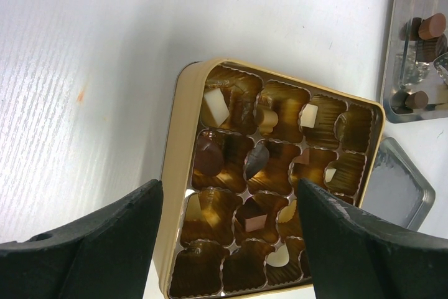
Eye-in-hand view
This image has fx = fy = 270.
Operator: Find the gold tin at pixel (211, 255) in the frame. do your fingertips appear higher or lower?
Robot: higher
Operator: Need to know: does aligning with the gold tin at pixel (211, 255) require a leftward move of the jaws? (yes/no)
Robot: yes
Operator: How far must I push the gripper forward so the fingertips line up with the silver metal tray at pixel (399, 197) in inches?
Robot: 4.2 in
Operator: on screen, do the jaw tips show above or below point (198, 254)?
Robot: above
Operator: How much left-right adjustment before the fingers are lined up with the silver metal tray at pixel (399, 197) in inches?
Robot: right 9.5 in
